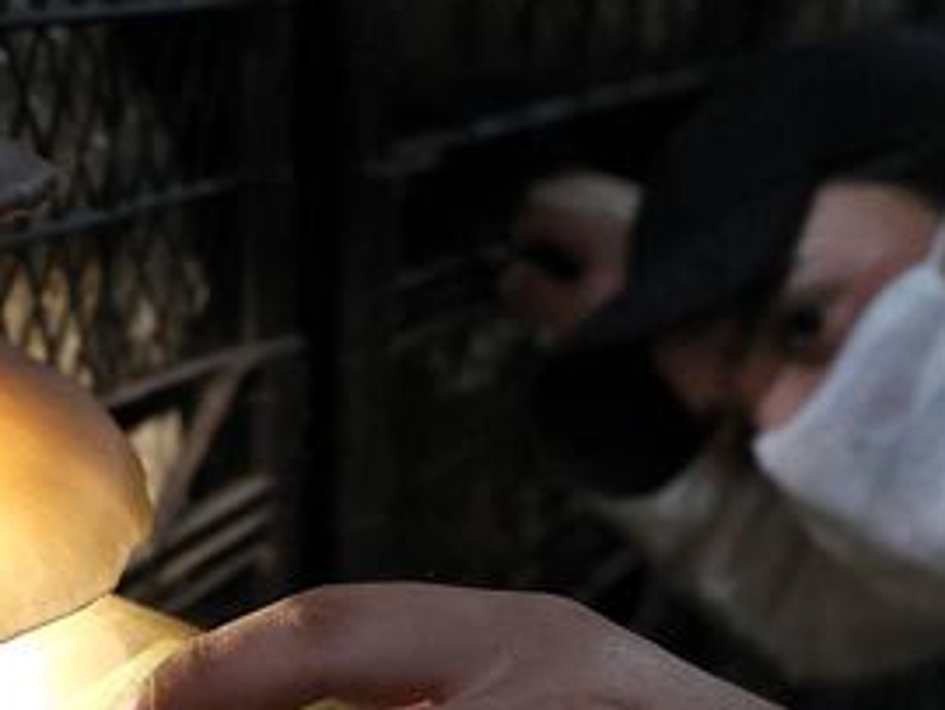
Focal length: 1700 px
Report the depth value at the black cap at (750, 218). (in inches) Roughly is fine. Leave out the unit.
25

